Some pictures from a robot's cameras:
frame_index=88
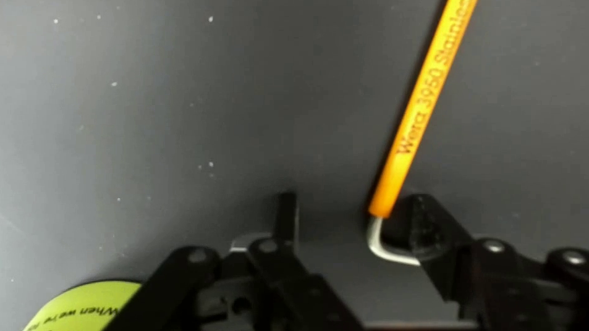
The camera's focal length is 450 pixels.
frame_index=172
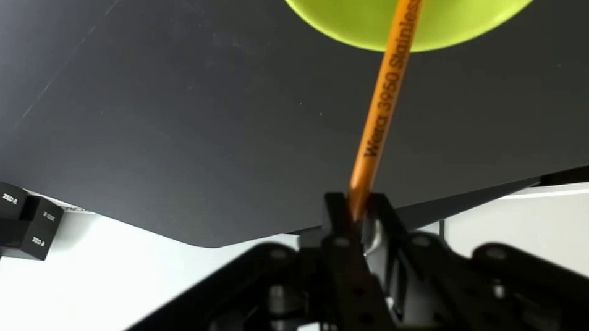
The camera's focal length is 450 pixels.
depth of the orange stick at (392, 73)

That's 145 mm.

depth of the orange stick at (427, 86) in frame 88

About 153 mm from the camera.

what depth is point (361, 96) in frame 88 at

158 mm, roughly.

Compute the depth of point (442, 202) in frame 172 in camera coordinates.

The depth is 938 mm.

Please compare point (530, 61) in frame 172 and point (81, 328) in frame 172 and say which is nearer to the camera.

Pretty sure it's point (530, 61) in frame 172.

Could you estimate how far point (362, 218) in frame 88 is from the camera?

Its depth is about 176 mm.

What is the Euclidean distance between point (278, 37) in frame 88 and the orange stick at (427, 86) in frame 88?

Around 52 mm.

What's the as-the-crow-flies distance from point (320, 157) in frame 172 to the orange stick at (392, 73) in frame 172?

approx 340 mm

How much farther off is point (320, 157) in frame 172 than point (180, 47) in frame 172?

The gap is 136 mm.

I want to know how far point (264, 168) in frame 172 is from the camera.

Close to 531 mm.

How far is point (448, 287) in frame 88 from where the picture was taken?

143 mm from the camera.

